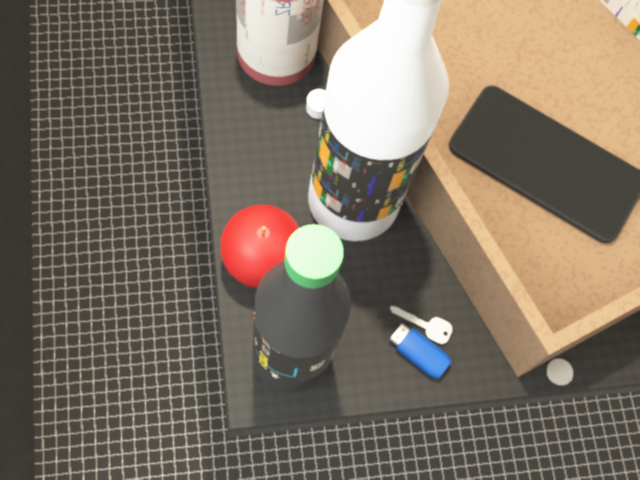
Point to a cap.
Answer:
(316, 103)

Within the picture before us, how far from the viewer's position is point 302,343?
1.742ft

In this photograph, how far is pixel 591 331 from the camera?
62.2cm

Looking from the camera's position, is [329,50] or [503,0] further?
[503,0]

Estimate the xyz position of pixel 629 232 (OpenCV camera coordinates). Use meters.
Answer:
(0.258, -0.006, 0.732)

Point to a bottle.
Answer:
[300, 311]

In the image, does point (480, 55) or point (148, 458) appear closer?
point (480, 55)

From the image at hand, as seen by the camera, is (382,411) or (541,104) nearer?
(382,411)

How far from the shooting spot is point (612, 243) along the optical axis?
0.727 metres

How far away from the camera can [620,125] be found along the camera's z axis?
2.520 ft

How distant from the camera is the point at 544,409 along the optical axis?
58.18 inches

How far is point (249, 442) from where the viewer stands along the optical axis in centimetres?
141.8

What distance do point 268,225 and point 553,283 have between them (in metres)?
0.240

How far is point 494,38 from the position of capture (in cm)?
78.9

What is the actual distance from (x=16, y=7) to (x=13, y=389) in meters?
0.686

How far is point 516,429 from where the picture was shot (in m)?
1.462

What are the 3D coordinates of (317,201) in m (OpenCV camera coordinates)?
(-0.002, -0.030, 0.686)

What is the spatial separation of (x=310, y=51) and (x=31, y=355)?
35.39 inches

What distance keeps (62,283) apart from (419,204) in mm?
934
